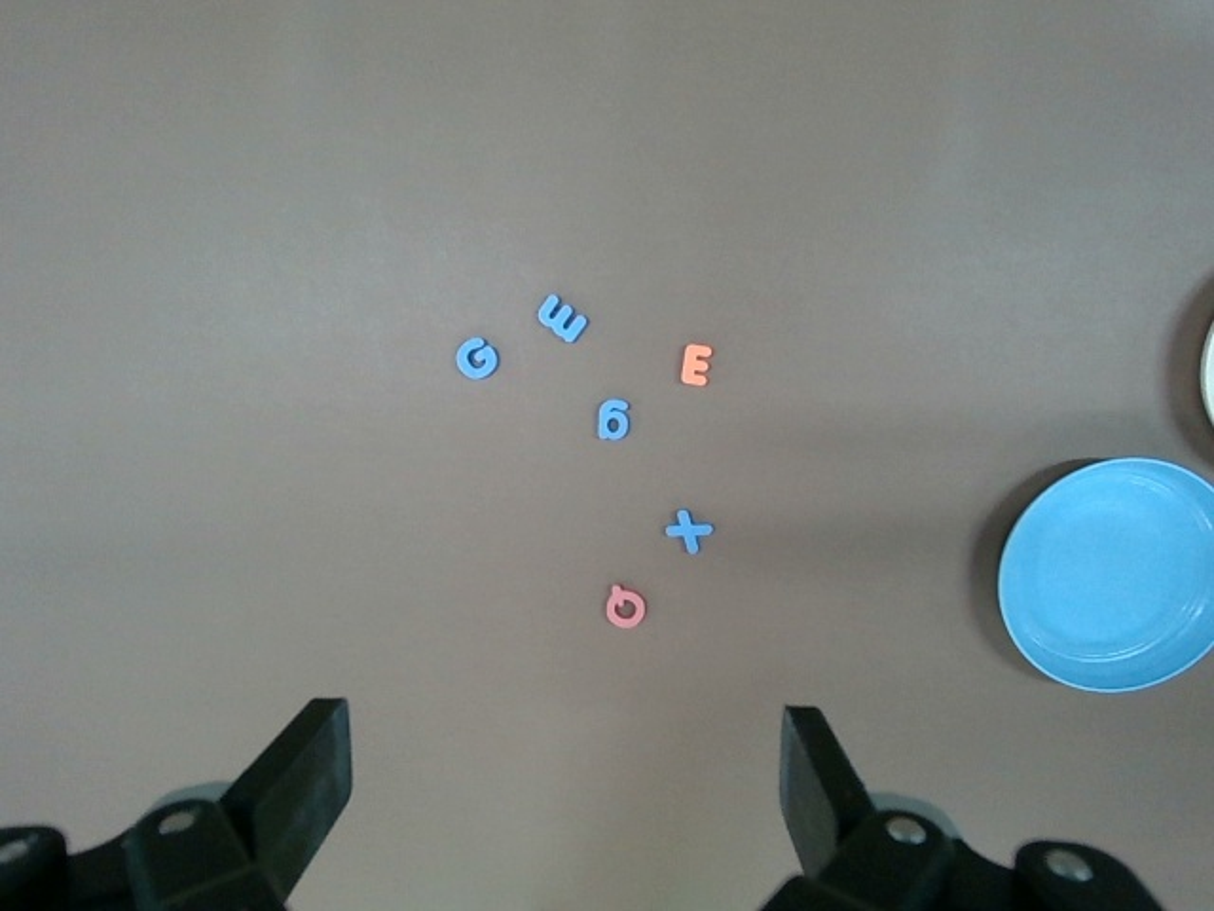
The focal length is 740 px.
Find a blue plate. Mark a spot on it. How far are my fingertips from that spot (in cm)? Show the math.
Where the fingertips would meet: at (566, 741), depth ≈ 16.4 cm
Blue plate: at (1106, 570), depth ≈ 61.4 cm
Ahead = object depth - fingertip depth = 61.4 - 16.4 = 45.0 cm
Right of the fingertips ≈ 42.6 cm
Down from the fingertips ≈ 2.8 cm
Straight-line distance = √(ahead² + right² + down²) = √(45.0² + 42.6² + 2.8²) = 62.0 cm
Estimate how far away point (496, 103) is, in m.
0.577
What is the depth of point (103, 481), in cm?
62.8
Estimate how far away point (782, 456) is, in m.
0.610
